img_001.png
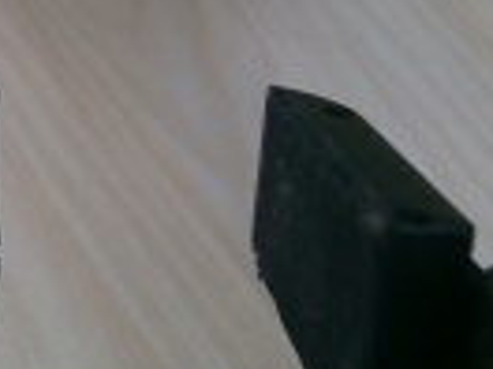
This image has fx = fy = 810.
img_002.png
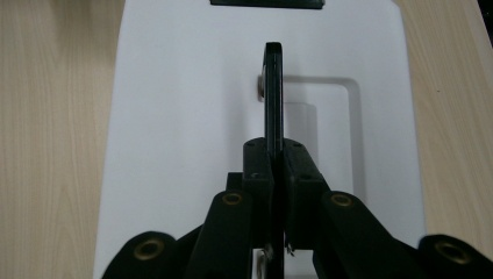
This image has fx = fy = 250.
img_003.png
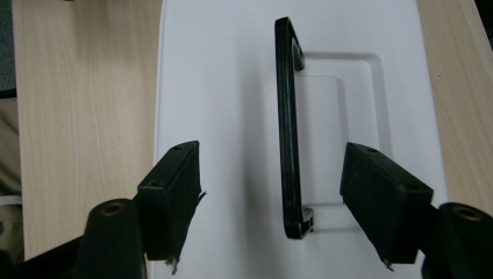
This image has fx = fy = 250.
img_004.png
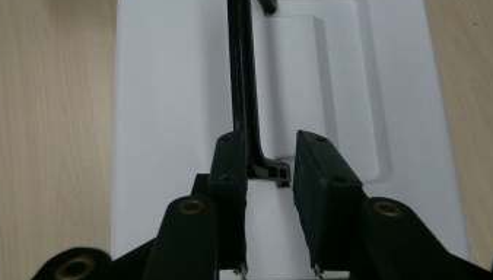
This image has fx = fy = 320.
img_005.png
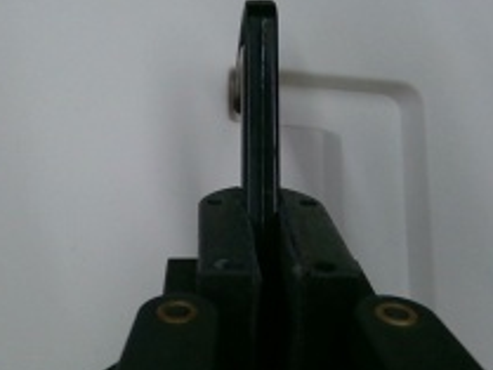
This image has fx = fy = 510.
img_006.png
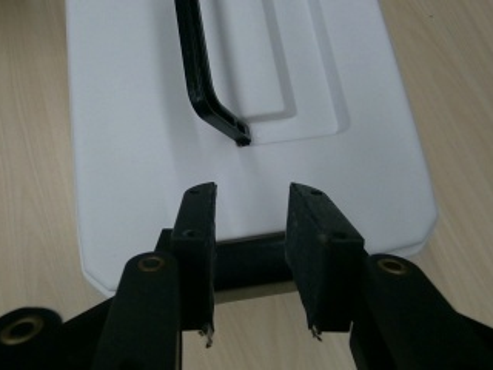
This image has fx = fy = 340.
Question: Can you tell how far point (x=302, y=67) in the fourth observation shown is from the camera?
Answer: 16.8 centimetres

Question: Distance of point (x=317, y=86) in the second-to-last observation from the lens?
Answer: 14.3 centimetres

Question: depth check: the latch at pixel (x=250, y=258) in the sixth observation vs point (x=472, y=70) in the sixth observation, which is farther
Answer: Point (x=472, y=70) in the sixth observation

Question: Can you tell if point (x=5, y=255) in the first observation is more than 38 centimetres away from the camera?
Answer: No

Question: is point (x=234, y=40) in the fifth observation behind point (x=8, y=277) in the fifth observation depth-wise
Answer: Yes

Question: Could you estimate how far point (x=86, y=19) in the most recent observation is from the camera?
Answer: 17.4 centimetres

